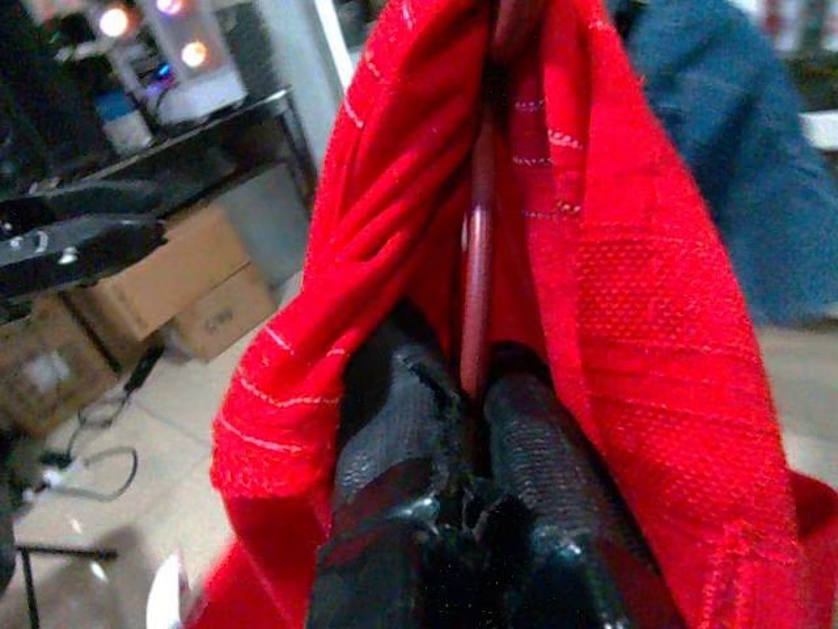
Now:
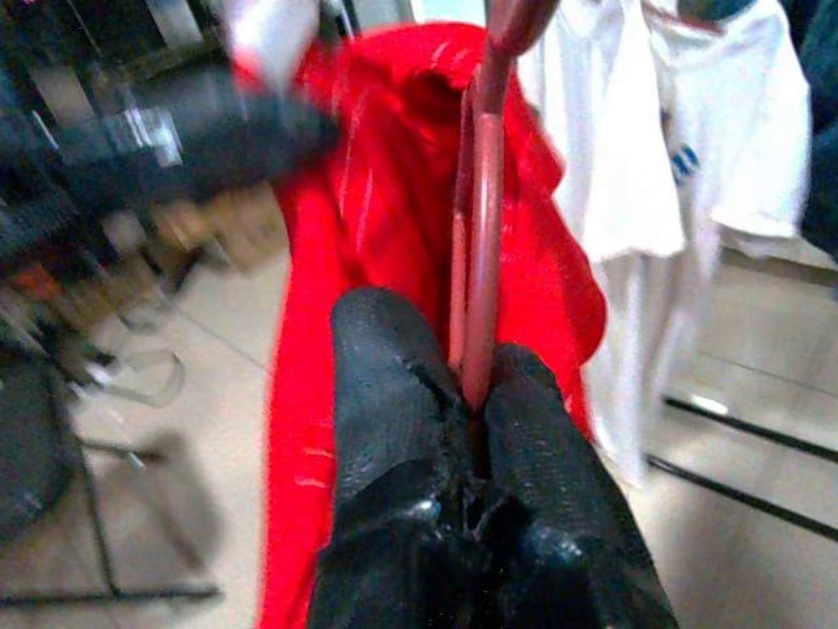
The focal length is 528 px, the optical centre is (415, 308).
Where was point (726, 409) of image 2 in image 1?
hidden
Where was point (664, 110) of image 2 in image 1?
hidden
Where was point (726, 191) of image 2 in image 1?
hidden
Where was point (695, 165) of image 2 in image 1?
hidden
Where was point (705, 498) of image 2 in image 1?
hidden
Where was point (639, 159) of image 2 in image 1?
hidden
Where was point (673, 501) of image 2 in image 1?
hidden
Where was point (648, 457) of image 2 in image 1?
hidden
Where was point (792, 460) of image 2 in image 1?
hidden
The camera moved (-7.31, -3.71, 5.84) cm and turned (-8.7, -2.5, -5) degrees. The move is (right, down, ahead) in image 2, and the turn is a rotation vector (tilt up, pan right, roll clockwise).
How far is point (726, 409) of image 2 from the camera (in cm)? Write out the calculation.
Match in image 1: hidden, so can't triangulate
Depth by eye ≈ 99.1 cm
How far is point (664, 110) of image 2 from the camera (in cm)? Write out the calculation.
Match in image 1: hidden, so can't triangulate
Depth by eye ≈ 54.9 cm
